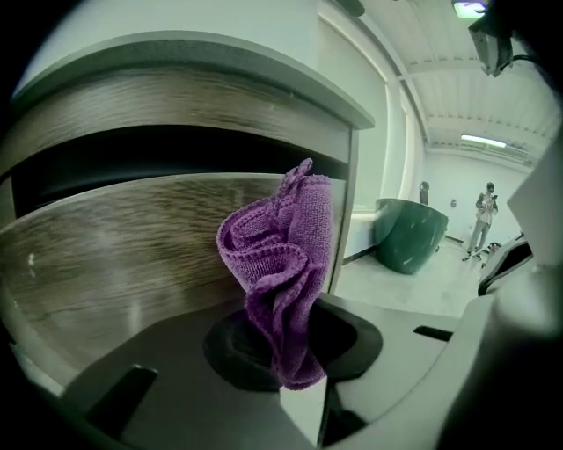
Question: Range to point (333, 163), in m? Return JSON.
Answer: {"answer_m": 0.146}

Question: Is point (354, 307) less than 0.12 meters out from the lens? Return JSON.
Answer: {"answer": true}

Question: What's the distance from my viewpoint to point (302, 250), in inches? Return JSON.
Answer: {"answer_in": 2.9}

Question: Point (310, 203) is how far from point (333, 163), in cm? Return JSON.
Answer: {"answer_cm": 10.3}

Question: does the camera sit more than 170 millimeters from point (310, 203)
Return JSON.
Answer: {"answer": false}

